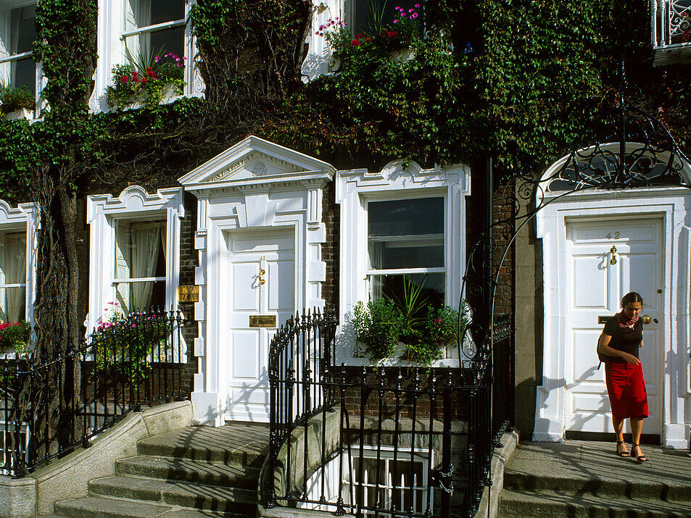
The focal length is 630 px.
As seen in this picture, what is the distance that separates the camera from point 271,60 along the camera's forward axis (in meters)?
8.17

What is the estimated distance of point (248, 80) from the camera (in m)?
8.28

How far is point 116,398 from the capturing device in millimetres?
7137

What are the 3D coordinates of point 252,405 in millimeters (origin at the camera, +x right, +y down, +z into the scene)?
(-1157, 1825, 7818)

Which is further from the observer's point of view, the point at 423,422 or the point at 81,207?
the point at 81,207

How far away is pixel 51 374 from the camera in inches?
314

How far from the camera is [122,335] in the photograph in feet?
23.6

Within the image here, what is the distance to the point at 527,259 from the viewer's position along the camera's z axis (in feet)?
22.5

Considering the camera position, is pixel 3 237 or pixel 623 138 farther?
pixel 3 237

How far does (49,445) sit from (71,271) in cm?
231

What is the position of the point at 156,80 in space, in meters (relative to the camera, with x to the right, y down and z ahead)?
(-2.58, -2.44, 8.59)

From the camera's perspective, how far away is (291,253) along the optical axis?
7892 millimetres

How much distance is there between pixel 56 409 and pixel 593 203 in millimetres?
6720

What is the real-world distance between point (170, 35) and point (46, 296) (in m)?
4.12

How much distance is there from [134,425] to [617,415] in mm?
5023

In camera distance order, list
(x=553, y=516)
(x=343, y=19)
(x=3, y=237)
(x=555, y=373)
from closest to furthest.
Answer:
(x=553, y=516) → (x=555, y=373) → (x=343, y=19) → (x=3, y=237)

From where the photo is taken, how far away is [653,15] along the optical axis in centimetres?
642

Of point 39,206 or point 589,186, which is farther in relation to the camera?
point 39,206

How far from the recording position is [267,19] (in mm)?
8189

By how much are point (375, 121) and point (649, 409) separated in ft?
14.3

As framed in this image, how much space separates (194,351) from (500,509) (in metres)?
4.43

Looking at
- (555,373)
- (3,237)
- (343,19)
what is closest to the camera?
(555,373)

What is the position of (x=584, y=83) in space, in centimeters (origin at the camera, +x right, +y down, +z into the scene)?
(256, -188, 672)
